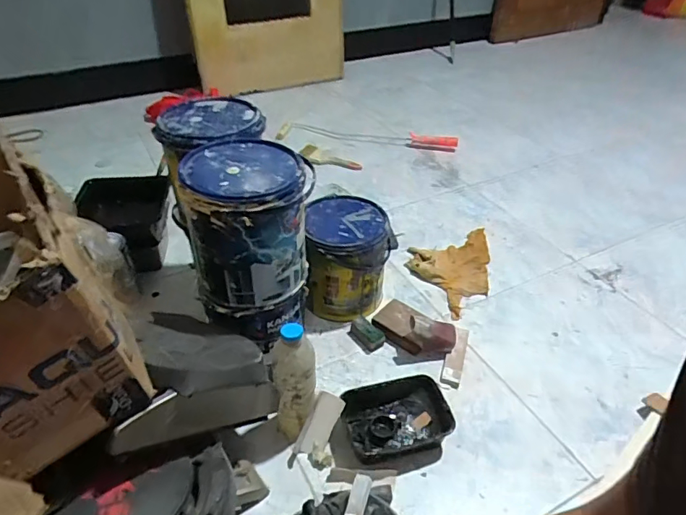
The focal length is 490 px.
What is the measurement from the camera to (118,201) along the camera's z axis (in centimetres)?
118.2

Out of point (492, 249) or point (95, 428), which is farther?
point (492, 249)

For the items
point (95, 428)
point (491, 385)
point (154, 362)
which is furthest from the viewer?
point (491, 385)

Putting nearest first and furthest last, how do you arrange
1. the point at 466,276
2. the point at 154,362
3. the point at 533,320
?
1. the point at 154,362
2. the point at 533,320
3. the point at 466,276

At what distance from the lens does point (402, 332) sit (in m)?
0.95

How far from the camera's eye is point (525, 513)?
2.340ft

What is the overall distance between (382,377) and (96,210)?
0.81 meters

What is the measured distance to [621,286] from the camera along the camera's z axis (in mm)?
1100

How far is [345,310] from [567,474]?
47.3 cm

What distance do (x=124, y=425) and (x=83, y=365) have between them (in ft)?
0.34

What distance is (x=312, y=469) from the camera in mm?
761

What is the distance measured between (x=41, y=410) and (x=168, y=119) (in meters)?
0.54

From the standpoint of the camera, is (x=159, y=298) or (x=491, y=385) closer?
(x=491, y=385)

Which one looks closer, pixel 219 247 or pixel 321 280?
pixel 219 247

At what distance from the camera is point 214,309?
30.87 inches

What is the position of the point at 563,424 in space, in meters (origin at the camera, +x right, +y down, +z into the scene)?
(0.374, 0.282, 0.829)

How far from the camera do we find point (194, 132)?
31.76 inches

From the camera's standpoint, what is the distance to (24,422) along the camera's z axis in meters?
0.47

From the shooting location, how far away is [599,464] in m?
0.76

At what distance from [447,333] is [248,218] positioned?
1.517 feet

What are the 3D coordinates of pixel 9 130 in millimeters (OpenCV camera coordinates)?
(-1172, -445, 1717)

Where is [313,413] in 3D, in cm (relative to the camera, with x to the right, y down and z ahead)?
(-4.8, 25.1, 78.8)

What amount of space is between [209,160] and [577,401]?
29.25 inches
